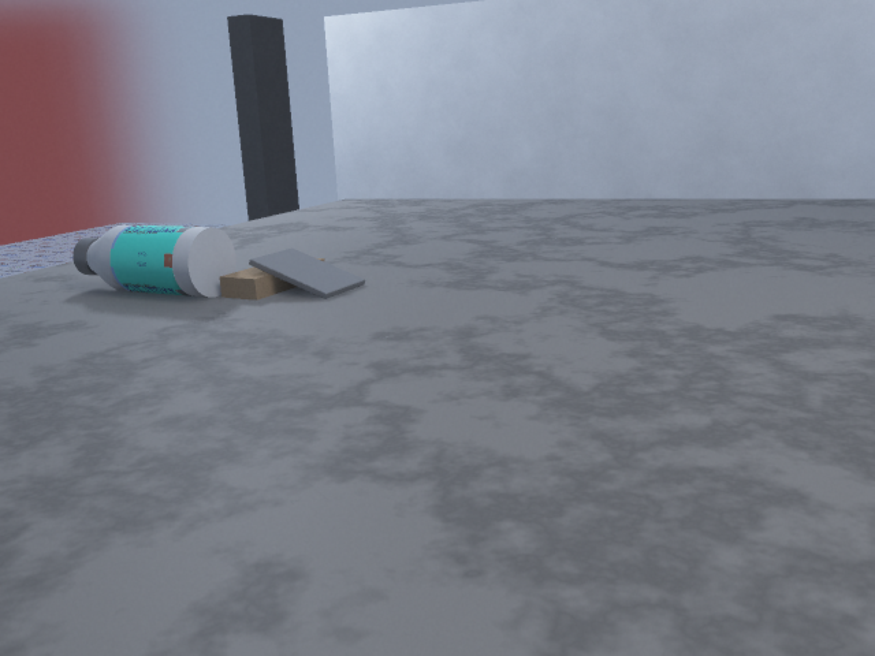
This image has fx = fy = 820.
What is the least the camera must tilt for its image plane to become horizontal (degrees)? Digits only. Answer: 75
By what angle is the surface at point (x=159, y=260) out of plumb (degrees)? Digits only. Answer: 12
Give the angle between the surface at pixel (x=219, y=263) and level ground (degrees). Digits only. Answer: 90
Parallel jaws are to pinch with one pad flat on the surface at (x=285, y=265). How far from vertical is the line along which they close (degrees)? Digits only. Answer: 18
